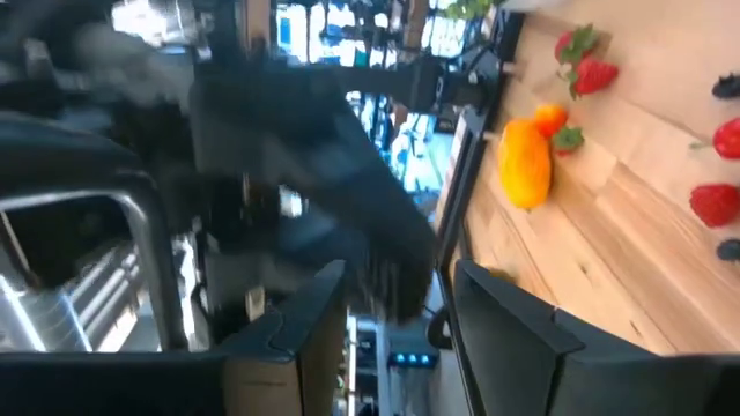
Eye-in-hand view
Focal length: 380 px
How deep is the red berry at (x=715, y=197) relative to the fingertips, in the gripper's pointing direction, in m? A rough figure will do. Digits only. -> 0.11
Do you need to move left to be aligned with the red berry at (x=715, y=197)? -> no
